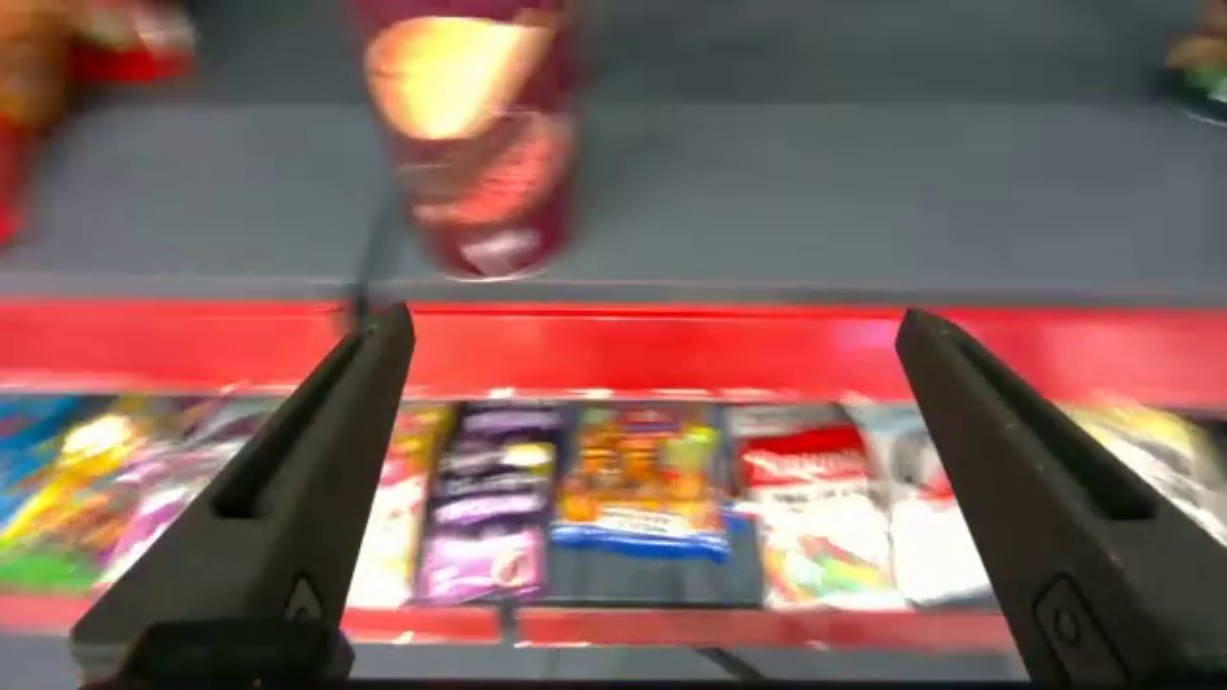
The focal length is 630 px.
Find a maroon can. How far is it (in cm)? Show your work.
Location: (472, 133)
Edge pixels: (392, 139), (576, 139)
Span in the image = 576 - 392 = 184 px
True span: about 6.4 cm
Depth = focal length * true span / span in the image = 630 * 6.4 / 184 = 21.9 cm
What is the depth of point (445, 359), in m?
0.25
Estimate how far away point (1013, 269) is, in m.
0.25
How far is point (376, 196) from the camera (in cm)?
28.5
